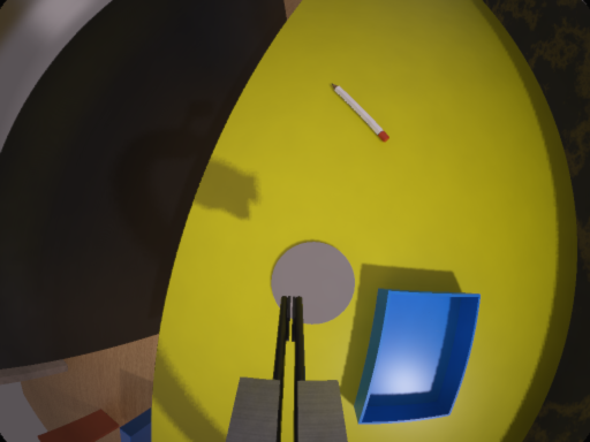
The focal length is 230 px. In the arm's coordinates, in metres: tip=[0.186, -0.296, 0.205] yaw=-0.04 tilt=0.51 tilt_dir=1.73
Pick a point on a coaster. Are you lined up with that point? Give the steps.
Coaster: at (315, 281)
Where the gripper would land: (303, 291)
Error right in the picture ≈ 0.012 m
Error up in the picture ≈ 0.010 m
Picture right, in the arm's axes = (cos(yaw), sin(yaw)) = (cos(-0.04), sin(-0.04)) = (0.999, -0.040)
Picture up, in the arm's axes = (-sin(yaw), cos(yaw)) = (0.040, 0.999)
Move = error right * picture right + error up * picture up = 0.012 * (0.999, -0.040) + 0.010 * (0.040, 0.999) = (0.012, 0.010) m
New position = tip + move = (0.186, -0.296) + (0.012, 0.010) = (0.198, -0.286) m
Distance to move = sqrt(0.012^2 + 0.010^2) = 0.016 m
Lined up (within 0.02 m)? 0.016 < 0.02, so yes
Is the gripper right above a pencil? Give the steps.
Pencil: at (361, 113)
Where the gripper would land: (303, 291)
Error right in the picture ≈ 0.071 m
Error up in the picture ≈ 0.217 m
Picture right, in the arm's axes = (cos(yaw), sin(yaw)) = (cos(-0.04), sin(-0.04)) = (0.999, -0.040)
Picture up, in the arm's axes = (-sin(yaw), cos(yaw)) = (0.040, 0.999)
Move = error right * picture right + error up * picture up = 0.071 * (0.999, -0.040) + 0.217 * (0.040, 0.999) = (0.080, 0.214) m
New position = tip + move = (0.186, -0.296) + (0.080, 0.214) = (0.266, -0.082) m
Distance to move = sqrt(0.080^2 + 0.214^2) = 0.228 m
Lined up (within 0.02 m)? 0.228 >= 0.02, so no
